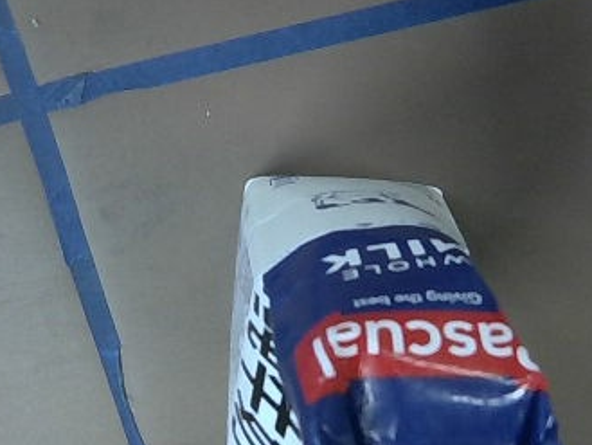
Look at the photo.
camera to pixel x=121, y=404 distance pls Somewhere near 0.34 m.
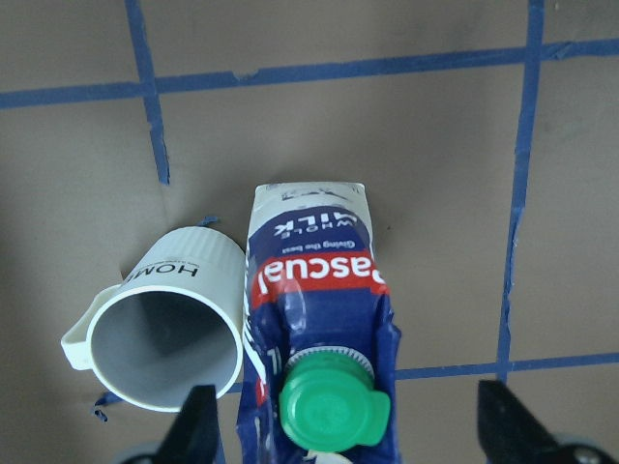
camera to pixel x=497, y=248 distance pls Somewhere near 0.33 m.
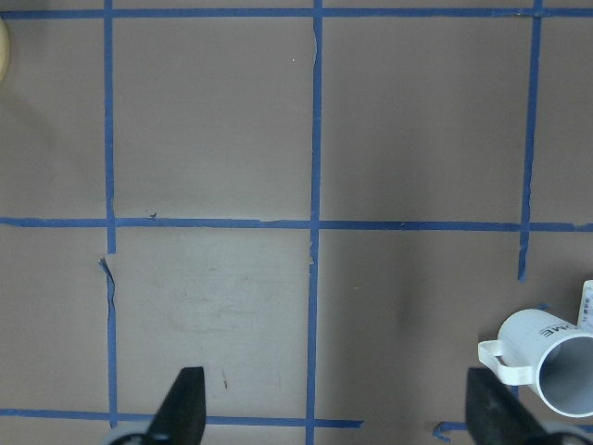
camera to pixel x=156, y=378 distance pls Somewhere near 0.51 m.
